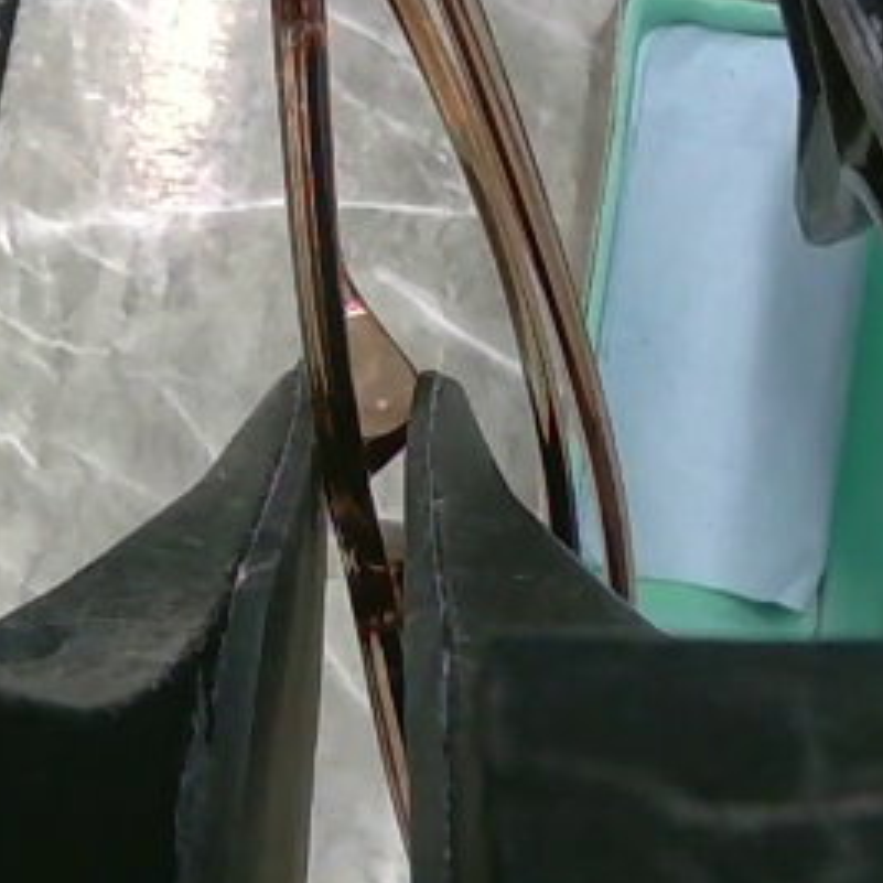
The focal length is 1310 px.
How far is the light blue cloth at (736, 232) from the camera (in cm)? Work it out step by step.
Real size: about 14.1 cm
Endpoints: (714, 588), (749, 37)
Size in the image = sqrt((749 - 714)^2 + (588 - 37)^2) = 552 px
Distance from the camera = focal length * real size / size in the image = 1310 * 14.1 / 552 = 33.5 cm
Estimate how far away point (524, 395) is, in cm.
32.8
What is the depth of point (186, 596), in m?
0.085
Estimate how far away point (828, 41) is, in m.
0.195
